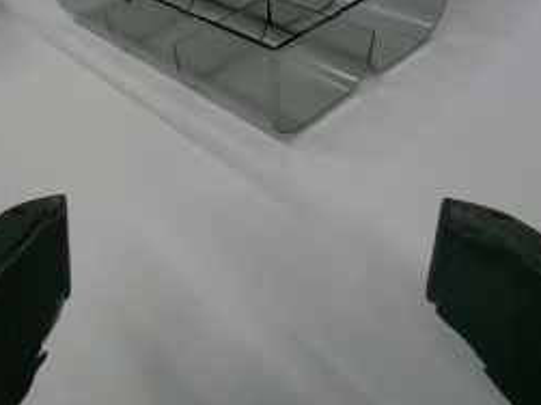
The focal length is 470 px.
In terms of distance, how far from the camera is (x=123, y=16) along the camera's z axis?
22.1cm

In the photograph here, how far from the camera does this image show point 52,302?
0.080 meters

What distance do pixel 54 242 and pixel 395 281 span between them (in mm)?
106

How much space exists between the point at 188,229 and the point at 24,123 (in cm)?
11.0

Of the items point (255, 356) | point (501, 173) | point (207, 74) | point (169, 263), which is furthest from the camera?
point (207, 74)

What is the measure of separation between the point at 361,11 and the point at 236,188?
0.273 ft

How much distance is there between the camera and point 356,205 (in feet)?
0.566

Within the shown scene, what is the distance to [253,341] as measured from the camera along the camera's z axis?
13.9 centimetres

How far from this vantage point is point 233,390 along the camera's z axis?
0.423ft

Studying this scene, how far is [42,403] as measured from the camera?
4.94 inches

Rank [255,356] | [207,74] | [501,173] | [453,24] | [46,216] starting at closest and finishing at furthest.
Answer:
1. [46,216]
2. [255,356]
3. [501,173]
4. [207,74]
5. [453,24]

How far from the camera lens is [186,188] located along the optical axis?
0.589ft

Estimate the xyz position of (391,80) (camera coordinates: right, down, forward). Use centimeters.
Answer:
(5.4, -5.6, 22.3)

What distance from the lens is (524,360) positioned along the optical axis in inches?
3.09

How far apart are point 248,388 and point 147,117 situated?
0.132 meters

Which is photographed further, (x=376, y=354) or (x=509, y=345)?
(x=376, y=354)

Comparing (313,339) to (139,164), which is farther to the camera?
(139,164)

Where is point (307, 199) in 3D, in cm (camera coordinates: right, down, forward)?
(1.3, -0.1, 17.5)

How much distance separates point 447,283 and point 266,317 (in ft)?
0.207

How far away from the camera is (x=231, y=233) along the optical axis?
165 millimetres

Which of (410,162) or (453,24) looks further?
(453,24)

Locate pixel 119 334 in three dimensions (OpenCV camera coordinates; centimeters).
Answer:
(-4.6, 4.1, 14.0)
